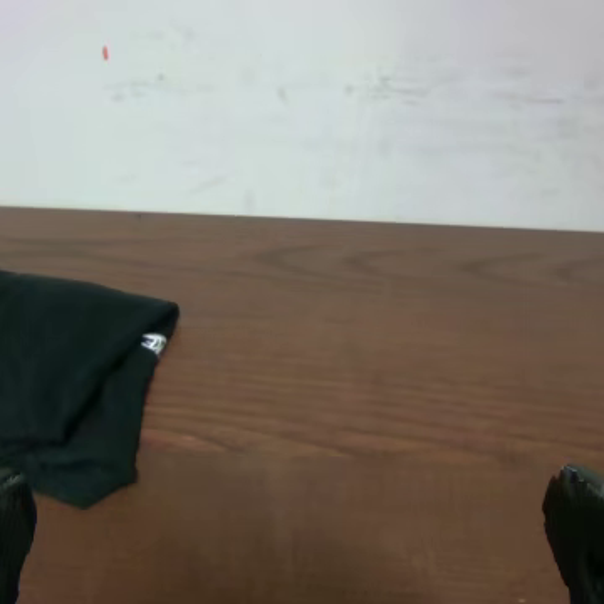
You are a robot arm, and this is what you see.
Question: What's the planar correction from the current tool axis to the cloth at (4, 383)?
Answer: The in-plane displacement from the gripper axis to the cloth at (4, 383) amounts to 0.174 m to the left and 0.114 m down.

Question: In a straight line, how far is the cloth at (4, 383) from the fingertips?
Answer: From the fingertips, the distance to the cloth comes to 0.288 m.

